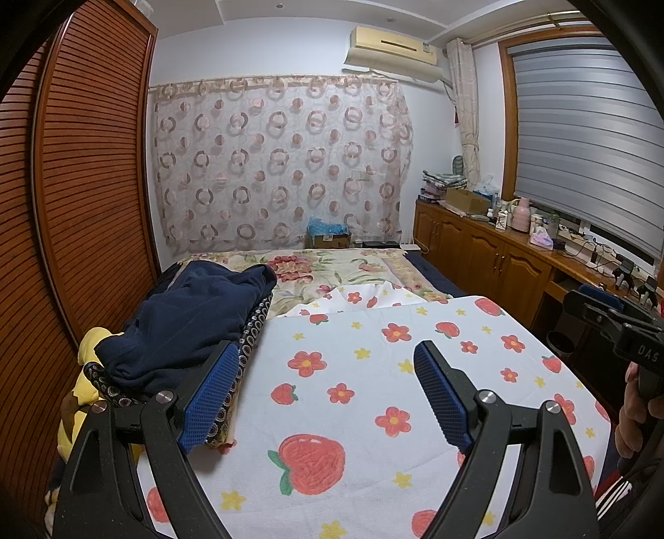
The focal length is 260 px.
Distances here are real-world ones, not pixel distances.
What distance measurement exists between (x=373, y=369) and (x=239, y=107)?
2.131 metres

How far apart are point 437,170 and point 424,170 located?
149mm

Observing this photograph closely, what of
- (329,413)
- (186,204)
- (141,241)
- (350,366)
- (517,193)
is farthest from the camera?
(186,204)

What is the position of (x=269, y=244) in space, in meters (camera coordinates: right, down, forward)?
(-0.487, -0.298, 2.168)

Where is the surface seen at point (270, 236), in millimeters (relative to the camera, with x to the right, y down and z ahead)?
(-472, -359, 2145)

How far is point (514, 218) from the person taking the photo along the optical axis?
138.2 cm

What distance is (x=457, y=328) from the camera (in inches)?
16.57

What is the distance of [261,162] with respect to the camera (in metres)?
1.880

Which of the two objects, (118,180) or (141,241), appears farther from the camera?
(141,241)

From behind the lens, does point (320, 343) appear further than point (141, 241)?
No

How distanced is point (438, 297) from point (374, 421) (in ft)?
2.969

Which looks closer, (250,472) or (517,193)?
(250,472)

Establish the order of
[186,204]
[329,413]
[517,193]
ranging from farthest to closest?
[186,204]
[517,193]
[329,413]

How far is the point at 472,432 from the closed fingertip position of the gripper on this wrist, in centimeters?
8.6

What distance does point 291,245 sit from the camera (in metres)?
2.207

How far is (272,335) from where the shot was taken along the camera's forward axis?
0.403 metres

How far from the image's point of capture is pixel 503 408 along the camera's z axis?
0.195ft

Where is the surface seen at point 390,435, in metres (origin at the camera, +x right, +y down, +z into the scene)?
(0.073, 0.175, 0.243)

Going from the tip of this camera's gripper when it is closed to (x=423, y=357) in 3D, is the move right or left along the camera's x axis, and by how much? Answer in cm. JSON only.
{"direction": "right", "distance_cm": 4.2}

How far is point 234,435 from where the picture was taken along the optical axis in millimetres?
236

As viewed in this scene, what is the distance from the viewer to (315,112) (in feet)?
5.821

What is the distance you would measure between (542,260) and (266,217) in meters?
2.008

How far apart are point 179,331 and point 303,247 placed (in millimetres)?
1994

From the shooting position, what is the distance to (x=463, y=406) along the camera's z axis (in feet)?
0.217

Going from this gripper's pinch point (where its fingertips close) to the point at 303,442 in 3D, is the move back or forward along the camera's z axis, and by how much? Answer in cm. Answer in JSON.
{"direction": "forward", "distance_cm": 10.7}

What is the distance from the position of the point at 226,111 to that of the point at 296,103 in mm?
577

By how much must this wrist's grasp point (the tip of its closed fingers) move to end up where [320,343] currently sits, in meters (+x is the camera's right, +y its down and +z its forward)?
(-0.008, 0.065, 0.258)
